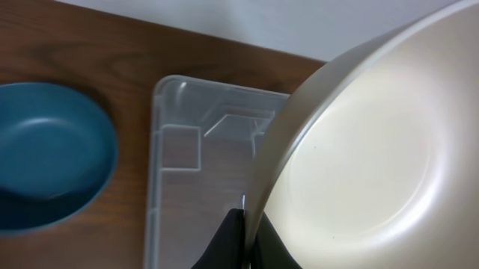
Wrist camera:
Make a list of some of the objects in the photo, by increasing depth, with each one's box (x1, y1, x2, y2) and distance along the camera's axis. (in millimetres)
blue bowl: [0, 82, 118, 234]; 322 mm
clear plastic container: [144, 75, 289, 269]; 425 mm

